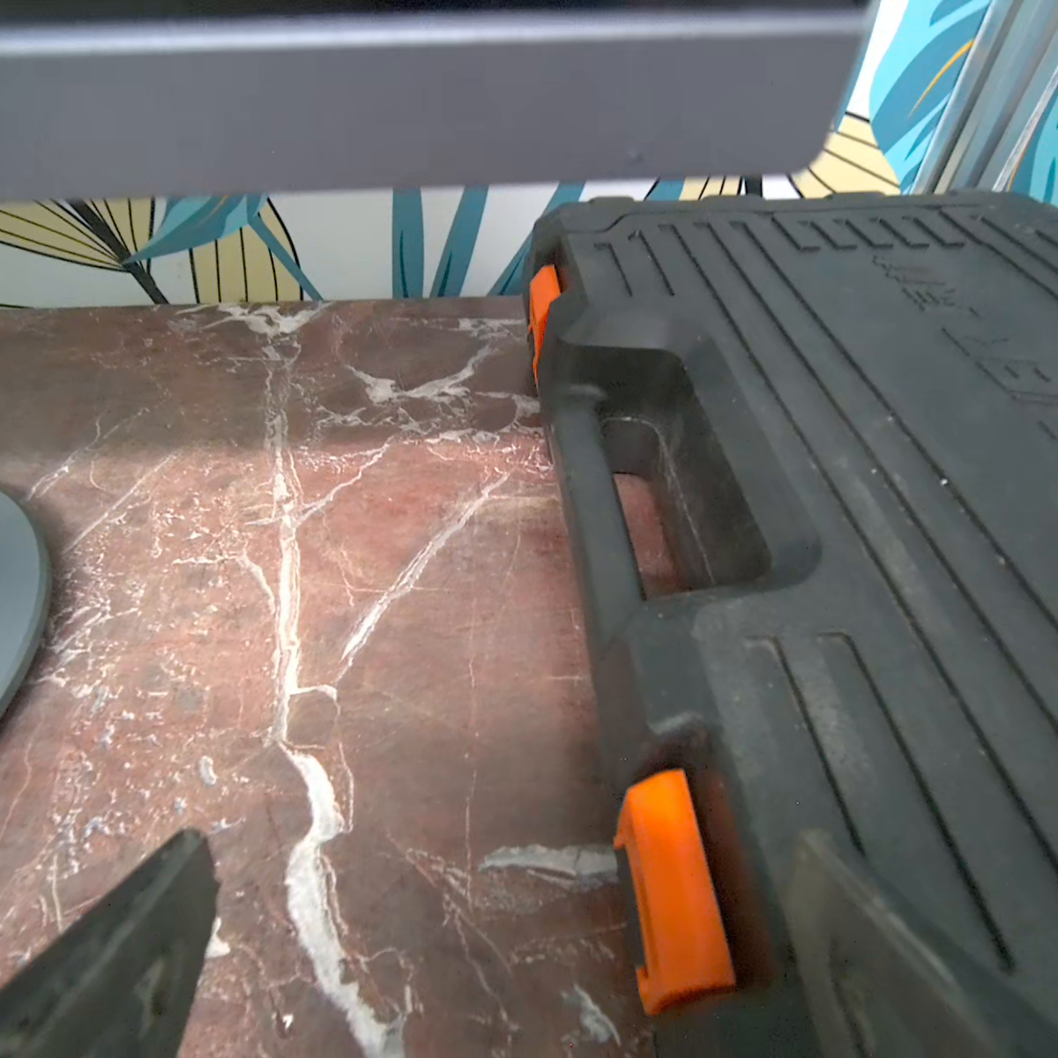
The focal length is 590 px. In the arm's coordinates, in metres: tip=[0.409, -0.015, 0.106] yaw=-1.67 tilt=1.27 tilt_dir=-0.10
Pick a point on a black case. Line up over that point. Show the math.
Black case: pixel (1003, 651)
Spot straight below the gripper: (501, 987)
Gap right in the picture: about 0.115 m
Gap up in the picture: about 0.046 m
Picture right, in the arm's axes = (cos(yaw), sin(yaw)) = (cos(-1.67), sin(-1.67)) = (-0.099, -0.995)
Picture up, in the arm's axes = (-sin(yaw), cos(yaw)) = (0.995, -0.099)
Move = gap right * picture right + gap up * picture up = 0.115 * (-0.099, -0.995) + 0.046 * (0.995, -0.099) = (0.034, -0.119) m
Goal = tip + move = (0.409, -0.015) + (0.034, -0.119) = (0.443, -0.134) m
Distance to move = sqrt(0.034^2 + (-0.119)^2) = 0.124 m
Lined up before moving (within 0.02 m)? 0.124 >= 0.02, so no
